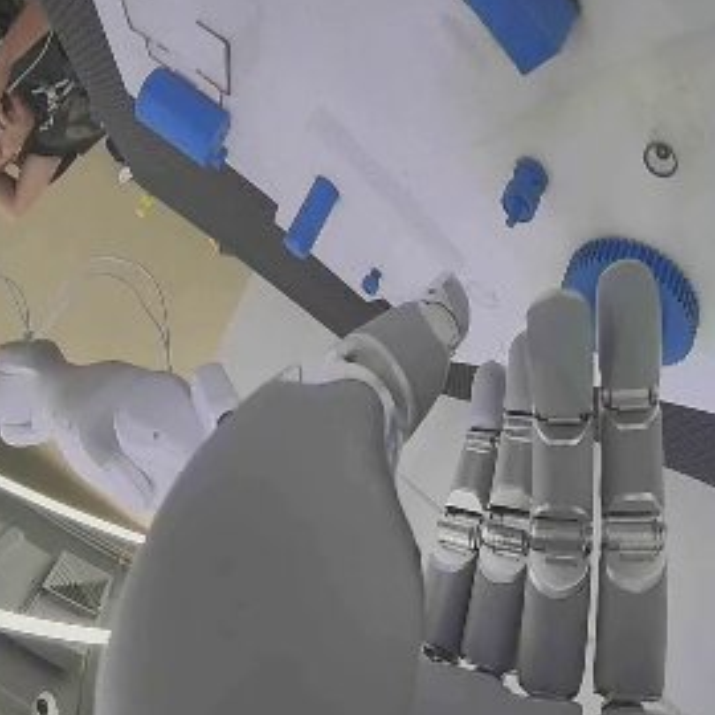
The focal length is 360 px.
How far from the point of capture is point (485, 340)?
0.837 feet

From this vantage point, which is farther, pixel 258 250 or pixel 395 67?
pixel 258 250

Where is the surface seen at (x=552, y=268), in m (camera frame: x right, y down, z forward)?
(0.090, -0.037, 0.156)

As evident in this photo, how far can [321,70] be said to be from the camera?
144 mm

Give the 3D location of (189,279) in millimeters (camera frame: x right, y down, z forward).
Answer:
(-1046, -420, 2160)

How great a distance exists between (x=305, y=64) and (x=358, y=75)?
29 millimetres

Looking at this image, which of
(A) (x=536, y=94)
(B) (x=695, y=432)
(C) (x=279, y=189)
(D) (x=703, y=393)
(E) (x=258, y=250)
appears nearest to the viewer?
(A) (x=536, y=94)

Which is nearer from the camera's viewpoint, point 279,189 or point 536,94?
point 536,94

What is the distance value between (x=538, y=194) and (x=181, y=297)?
235.0 cm

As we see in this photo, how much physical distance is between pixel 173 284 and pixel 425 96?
235.7 cm

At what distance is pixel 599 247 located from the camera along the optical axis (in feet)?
0.392

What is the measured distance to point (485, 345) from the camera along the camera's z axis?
0.861 ft

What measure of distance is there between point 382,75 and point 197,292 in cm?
227.9

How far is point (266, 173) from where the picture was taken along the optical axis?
271 mm

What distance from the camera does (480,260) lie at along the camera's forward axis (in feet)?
0.624

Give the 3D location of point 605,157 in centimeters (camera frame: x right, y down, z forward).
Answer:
(7.5, -5.5, 9.4)

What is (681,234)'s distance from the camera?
3.54 inches

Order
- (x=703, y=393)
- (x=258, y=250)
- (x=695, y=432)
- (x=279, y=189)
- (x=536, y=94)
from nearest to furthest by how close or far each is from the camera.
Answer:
(x=536, y=94) < (x=703, y=393) < (x=695, y=432) < (x=279, y=189) < (x=258, y=250)

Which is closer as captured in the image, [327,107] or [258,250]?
[327,107]

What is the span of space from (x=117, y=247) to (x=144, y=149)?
80.90 inches

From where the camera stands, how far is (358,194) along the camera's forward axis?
0.675ft

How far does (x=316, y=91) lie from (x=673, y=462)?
33.8 centimetres

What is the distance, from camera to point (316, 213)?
201 millimetres
